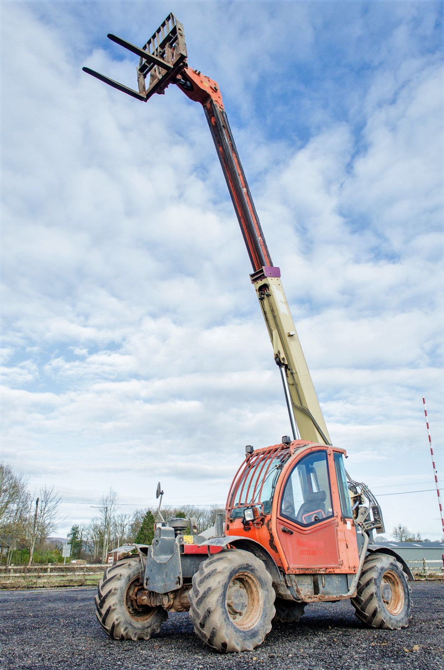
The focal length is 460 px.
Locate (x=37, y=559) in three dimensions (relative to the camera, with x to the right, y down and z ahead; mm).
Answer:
(-15526, 18951, 38875)

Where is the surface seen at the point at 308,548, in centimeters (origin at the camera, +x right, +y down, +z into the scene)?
(115, 284, 612)

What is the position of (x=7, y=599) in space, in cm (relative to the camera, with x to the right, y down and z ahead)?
(-602, 740, 1292)

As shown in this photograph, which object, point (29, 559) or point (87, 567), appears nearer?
point (87, 567)

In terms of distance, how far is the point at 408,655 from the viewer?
488cm

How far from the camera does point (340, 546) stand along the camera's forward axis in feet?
21.1

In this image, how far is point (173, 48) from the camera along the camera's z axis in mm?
8461

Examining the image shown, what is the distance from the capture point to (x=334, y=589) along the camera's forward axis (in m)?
6.20

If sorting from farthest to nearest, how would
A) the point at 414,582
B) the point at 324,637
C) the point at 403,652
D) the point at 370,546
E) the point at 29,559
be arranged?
the point at 29,559 → the point at 414,582 → the point at 370,546 → the point at 324,637 → the point at 403,652

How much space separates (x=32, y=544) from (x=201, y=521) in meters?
29.0

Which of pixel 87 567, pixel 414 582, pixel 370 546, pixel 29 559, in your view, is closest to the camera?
pixel 370 546

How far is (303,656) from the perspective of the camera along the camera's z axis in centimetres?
474

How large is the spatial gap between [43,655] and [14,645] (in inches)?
36.0

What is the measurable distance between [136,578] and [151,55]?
8605 millimetres

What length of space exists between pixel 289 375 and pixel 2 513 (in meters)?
30.5

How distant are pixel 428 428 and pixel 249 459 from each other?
9.57m

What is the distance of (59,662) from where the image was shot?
15.0 feet

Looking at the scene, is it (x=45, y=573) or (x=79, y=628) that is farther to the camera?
(x=45, y=573)

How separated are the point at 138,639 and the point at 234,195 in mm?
7412

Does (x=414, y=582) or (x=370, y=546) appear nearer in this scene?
(x=370, y=546)

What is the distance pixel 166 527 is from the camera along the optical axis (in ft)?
20.5

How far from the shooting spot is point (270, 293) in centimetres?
859

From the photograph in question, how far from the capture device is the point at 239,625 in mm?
5055
